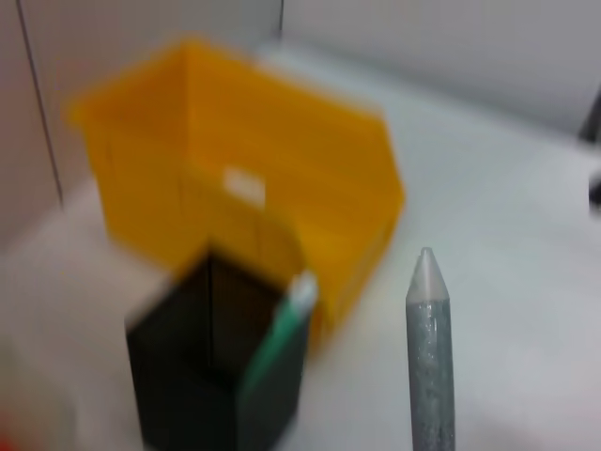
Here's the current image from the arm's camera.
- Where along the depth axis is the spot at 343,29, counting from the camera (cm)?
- Depth: 66.8 cm.
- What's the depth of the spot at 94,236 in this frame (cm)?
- Looks like 41.4 cm.
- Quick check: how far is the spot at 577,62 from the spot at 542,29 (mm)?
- roughly 50 mm
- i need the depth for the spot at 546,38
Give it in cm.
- Around 60.6 cm.
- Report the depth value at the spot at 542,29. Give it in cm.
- Looks like 60.2 cm.
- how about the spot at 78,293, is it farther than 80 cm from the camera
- no
